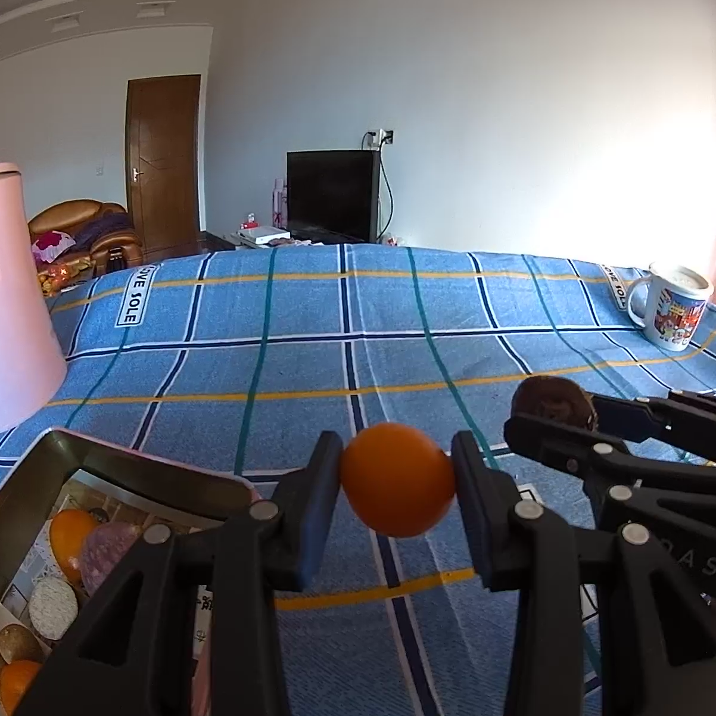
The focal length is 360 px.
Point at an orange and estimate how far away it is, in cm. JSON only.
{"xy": [399, 481], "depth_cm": 10.2}
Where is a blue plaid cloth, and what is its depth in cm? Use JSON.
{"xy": [299, 359], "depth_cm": 30.6}
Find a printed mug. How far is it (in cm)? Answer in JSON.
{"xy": [675, 311], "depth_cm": 35.6}
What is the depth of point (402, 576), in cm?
14.6
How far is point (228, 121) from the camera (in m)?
2.724
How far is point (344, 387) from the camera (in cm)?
27.7
